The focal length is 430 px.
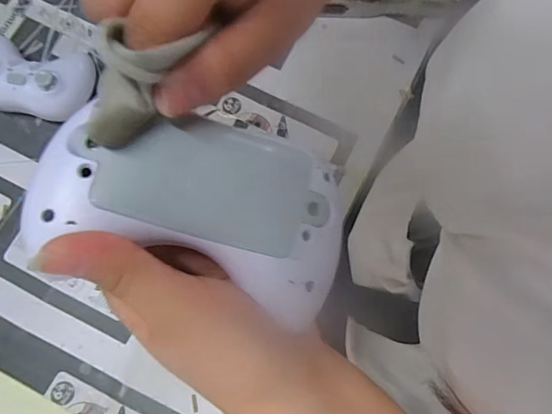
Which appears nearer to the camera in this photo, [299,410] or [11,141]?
[299,410]

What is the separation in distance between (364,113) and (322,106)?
0.142 feet

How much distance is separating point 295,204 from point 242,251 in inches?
1.00

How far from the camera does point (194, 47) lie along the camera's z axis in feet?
0.440

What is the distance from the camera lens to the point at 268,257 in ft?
0.502

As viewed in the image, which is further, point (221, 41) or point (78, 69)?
point (78, 69)

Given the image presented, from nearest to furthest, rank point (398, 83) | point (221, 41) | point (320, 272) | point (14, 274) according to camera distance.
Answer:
point (221, 41)
point (320, 272)
point (14, 274)
point (398, 83)

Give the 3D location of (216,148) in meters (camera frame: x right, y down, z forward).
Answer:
(-0.021, -0.021, 0.155)

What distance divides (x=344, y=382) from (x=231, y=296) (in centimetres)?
6.7

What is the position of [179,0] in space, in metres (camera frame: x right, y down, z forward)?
(-0.028, -0.060, 0.127)

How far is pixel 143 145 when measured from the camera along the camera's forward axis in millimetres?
146

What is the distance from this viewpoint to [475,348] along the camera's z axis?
0.159 m

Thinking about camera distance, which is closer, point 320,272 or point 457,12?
point 320,272

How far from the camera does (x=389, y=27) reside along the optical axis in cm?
46.3

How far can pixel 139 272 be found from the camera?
139 millimetres

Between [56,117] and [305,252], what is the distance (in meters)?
0.372

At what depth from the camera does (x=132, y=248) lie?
0.462 feet

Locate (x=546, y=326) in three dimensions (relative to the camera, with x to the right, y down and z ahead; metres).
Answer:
(0.083, 0.037, 0.133)

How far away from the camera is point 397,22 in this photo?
0.463 meters

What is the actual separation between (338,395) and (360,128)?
0.321 meters

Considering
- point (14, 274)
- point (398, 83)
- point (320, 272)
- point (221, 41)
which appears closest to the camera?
point (221, 41)

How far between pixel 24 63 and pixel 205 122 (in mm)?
357

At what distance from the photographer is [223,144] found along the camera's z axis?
0.157 metres
